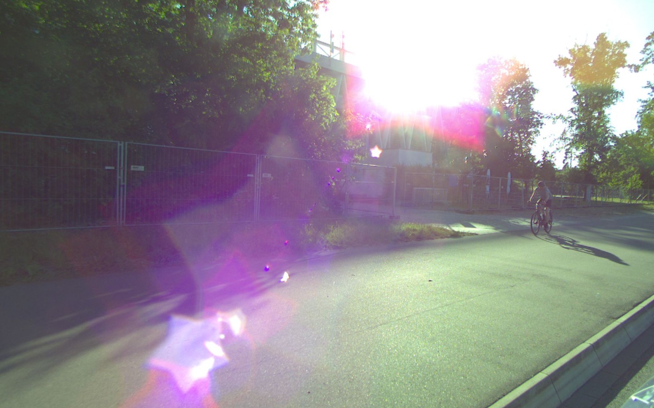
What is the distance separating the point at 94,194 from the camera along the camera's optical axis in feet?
32.1

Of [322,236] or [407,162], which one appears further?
[407,162]

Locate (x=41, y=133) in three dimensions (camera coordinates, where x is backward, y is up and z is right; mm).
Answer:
(-8908, 1520, -6365)

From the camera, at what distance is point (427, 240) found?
32.7 feet

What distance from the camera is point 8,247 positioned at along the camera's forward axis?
248 inches

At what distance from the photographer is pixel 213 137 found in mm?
12312

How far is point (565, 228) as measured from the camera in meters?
14.8

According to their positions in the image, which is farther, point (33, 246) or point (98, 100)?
point (98, 100)

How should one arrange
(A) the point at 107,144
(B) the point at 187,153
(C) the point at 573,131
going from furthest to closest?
1. (C) the point at 573,131
2. (B) the point at 187,153
3. (A) the point at 107,144

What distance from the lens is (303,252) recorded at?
306 inches

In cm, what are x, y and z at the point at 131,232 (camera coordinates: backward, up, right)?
(-845, -57, -409)

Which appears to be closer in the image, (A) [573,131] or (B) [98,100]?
(B) [98,100]

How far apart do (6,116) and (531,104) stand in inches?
2079

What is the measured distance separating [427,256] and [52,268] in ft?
20.2

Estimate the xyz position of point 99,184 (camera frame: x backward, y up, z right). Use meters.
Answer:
(-9.41, 0.44, -5.31)

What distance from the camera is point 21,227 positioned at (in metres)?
8.82

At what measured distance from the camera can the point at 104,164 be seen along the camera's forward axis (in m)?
10.4

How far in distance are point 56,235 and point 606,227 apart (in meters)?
17.6

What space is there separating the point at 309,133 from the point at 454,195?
21.8m

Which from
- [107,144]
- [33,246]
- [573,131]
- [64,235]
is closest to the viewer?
[33,246]

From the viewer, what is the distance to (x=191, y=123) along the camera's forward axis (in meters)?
11.5

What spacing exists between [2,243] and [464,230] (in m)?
11.2

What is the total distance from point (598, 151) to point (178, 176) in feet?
182
